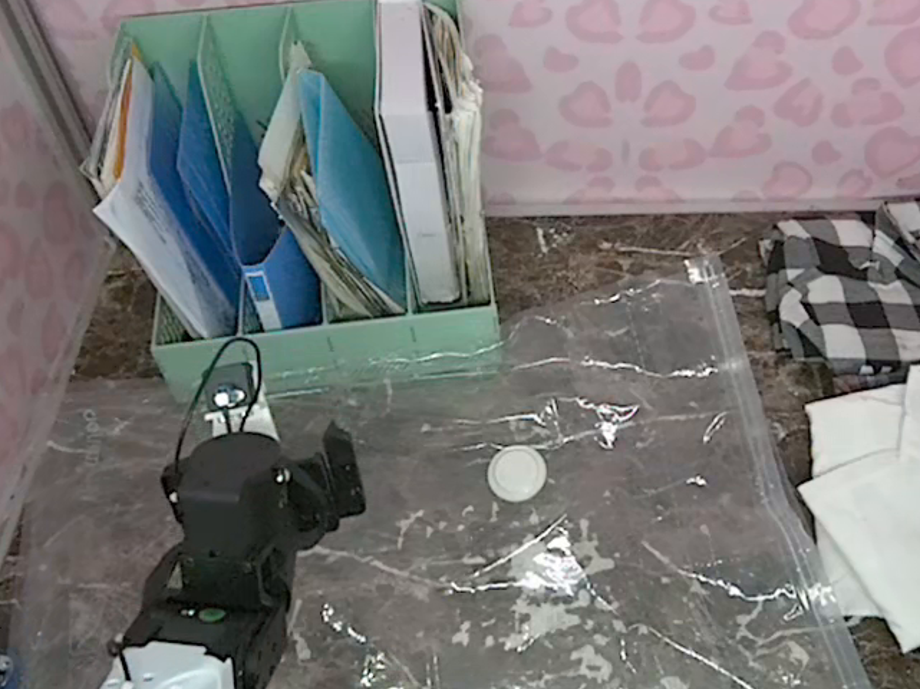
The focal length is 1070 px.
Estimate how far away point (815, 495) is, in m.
0.95
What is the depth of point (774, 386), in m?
1.08
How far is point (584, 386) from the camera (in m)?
1.08
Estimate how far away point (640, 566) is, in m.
0.96
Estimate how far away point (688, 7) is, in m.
1.08
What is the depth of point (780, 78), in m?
1.15
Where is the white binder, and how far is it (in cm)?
(406, 91), 96.5 cm
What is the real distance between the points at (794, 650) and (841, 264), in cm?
42.4
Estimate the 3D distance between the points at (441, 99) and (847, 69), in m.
0.45
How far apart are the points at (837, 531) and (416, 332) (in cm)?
43.2
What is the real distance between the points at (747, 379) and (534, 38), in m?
0.41
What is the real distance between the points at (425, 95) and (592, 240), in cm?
31.3
